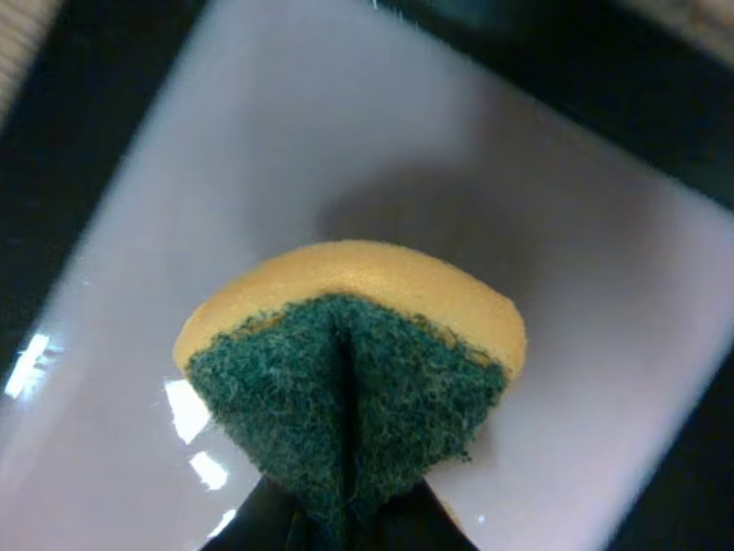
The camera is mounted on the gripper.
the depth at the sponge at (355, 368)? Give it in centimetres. 6.6 centimeters
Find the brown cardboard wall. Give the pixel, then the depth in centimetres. Brown cardboard wall not found
